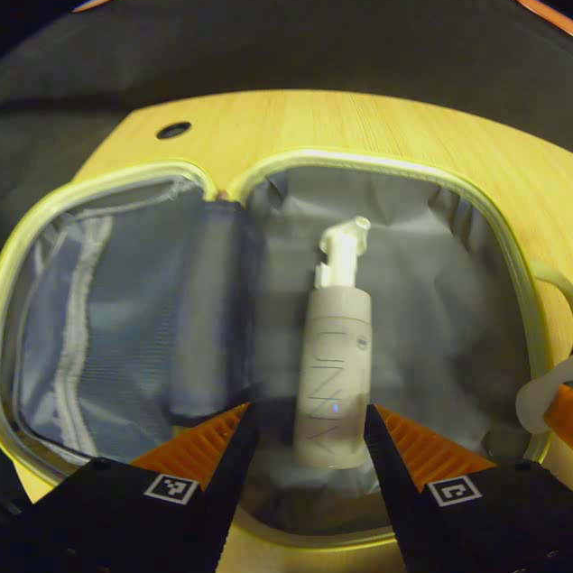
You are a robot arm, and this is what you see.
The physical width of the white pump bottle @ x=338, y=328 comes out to 4 centimeters.
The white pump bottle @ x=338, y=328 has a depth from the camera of 17 centimeters.
